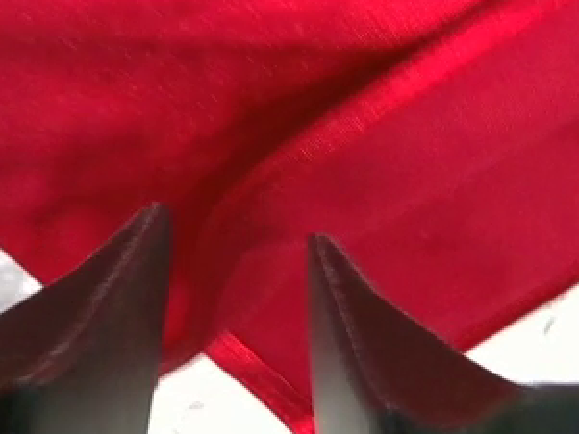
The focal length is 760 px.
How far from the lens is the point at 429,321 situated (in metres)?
0.215

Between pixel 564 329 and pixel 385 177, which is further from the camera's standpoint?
pixel 564 329

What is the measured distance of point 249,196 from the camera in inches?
7.01

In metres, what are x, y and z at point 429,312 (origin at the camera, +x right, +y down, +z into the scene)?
(0.039, 0.026, 0.213)

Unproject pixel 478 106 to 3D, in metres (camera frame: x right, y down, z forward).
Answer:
(0.045, -0.026, 0.179)

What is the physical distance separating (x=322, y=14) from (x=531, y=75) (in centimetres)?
5.5

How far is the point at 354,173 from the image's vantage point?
0.595ft

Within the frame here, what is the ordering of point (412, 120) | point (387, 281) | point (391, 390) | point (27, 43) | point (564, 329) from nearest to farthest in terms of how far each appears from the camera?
point (391, 390)
point (27, 43)
point (412, 120)
point (387, 281)
point (564, 329)

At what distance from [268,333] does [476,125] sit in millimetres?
76

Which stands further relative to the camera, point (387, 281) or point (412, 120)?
point (387, 281)

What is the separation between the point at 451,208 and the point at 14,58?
0.111 metres

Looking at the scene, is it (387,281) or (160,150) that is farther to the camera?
(387,281)

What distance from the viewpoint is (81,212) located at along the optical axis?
173 mm

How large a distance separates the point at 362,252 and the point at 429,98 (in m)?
0.044

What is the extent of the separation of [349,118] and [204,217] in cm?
4.2

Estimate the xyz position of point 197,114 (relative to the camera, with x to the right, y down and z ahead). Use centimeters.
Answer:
(-2.1, -2.3, 16.6)

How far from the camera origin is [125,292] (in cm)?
10.9

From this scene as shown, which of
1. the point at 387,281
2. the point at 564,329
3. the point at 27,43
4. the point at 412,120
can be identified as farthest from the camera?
the point at 564,329

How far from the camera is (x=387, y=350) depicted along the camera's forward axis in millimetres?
88

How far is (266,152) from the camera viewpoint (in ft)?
0.572

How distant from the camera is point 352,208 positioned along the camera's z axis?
0.187m

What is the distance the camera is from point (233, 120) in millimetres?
169
